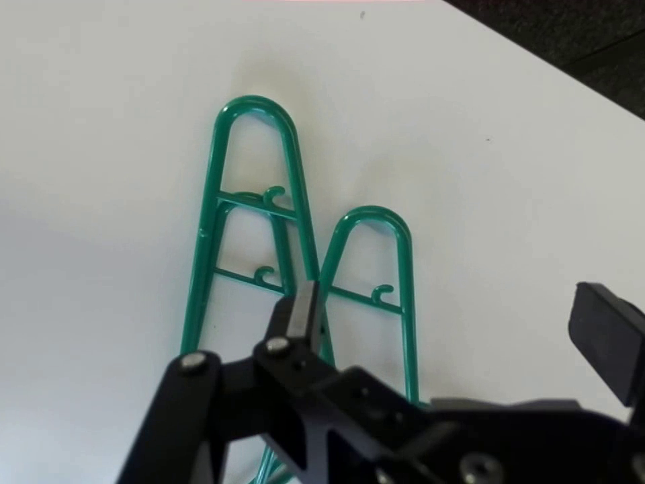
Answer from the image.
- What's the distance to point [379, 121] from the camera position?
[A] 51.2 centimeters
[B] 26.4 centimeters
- B
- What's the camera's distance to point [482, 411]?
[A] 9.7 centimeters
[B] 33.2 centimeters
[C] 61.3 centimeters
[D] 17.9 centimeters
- A
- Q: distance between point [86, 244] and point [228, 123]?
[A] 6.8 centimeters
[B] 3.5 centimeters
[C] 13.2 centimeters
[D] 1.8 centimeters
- C
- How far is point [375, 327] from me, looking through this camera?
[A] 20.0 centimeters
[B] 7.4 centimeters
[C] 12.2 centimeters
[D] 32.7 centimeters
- D
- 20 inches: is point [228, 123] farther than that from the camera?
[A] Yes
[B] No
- B
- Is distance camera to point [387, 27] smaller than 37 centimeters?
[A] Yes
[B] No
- A
